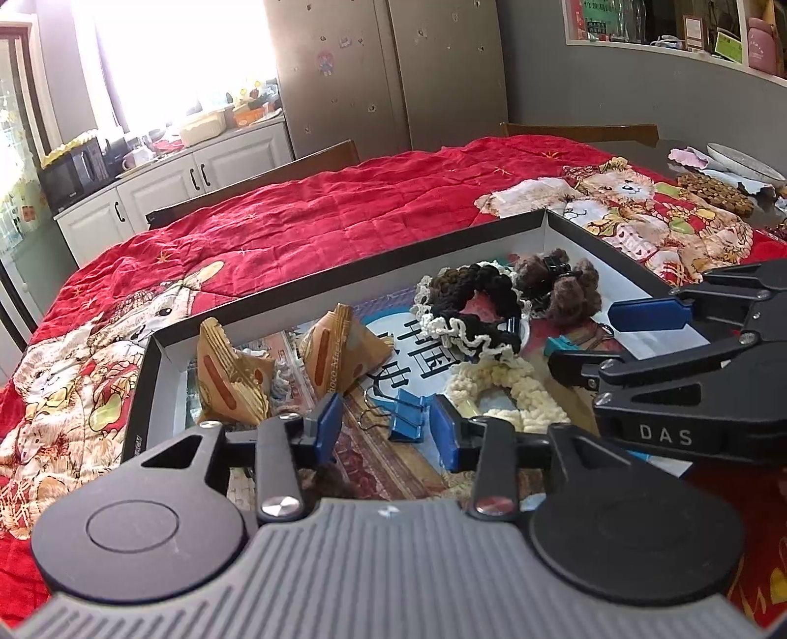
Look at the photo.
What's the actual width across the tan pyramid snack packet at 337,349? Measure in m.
around 0.040 m
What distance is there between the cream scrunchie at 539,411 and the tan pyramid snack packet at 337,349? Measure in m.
around 0.100 m
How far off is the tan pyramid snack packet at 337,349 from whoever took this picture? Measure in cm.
around 17.9 cm
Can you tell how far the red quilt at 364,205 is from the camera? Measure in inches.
around 16.6 in
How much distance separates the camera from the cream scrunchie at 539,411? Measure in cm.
around 14.4 cm
